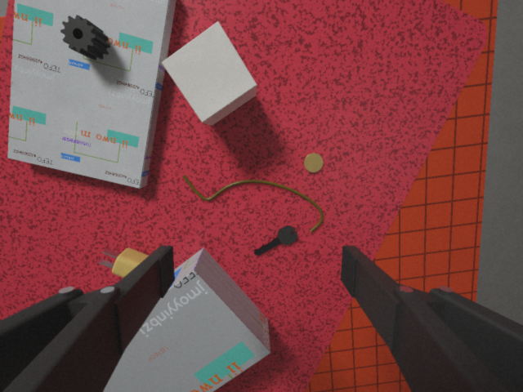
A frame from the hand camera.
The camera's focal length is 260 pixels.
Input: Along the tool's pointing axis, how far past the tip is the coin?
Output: ~12.8 cm
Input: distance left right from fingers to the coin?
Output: 5.8 cm right
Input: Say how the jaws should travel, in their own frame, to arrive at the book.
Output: 15.5 cm left, 11.7 cm up and 10.7 cm forward
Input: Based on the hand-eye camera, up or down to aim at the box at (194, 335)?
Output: Down
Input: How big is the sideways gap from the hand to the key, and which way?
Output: 2.5 cm right
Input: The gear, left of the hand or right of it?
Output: Left
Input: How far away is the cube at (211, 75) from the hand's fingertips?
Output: ~14.7 cm
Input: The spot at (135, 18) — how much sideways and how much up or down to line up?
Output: 10.6 cm left and 17.8 cm up
